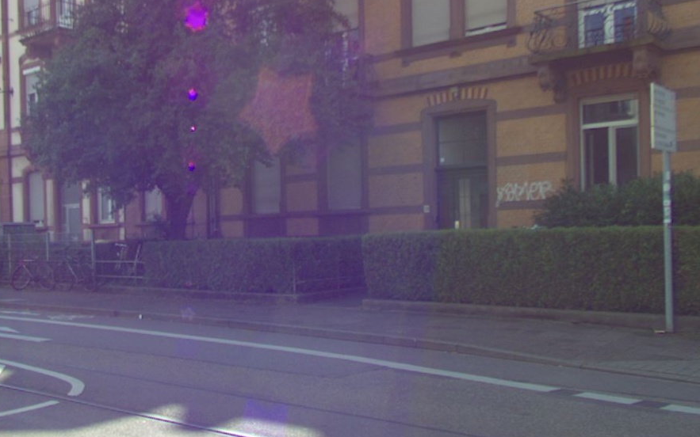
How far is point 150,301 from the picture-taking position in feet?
54.8

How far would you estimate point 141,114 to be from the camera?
49.4 feet

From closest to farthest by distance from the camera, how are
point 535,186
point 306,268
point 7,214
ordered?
point 306,268 → point 535,186 → point 7,214

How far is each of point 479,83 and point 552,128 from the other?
1850mm

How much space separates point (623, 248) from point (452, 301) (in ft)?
8.78

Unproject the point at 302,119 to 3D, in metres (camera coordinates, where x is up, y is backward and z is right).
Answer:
(1.88, -15.68, -0.96)

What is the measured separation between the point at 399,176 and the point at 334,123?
3.84m

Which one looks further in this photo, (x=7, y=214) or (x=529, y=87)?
(x=7, y=214)

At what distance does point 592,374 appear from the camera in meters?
8.44

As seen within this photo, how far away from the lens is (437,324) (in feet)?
39.4

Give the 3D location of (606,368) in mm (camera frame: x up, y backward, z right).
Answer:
(-1506, -8832, 2551)

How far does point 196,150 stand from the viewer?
15.0 metres

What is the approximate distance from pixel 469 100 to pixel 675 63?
399 cm

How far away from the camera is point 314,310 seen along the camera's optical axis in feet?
45.7

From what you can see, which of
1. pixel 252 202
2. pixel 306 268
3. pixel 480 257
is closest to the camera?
pixel 480 257

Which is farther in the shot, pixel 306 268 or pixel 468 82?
pixel 468 82

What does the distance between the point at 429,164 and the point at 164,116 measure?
676 cm

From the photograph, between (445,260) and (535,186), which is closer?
(445,260)

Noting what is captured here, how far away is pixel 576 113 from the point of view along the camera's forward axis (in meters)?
17.5

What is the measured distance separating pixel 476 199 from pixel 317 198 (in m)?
4.14

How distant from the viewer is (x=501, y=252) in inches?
487

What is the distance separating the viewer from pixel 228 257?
1574cm

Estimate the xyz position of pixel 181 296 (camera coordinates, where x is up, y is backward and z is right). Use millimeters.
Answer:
(-1623, -16585, -3589)
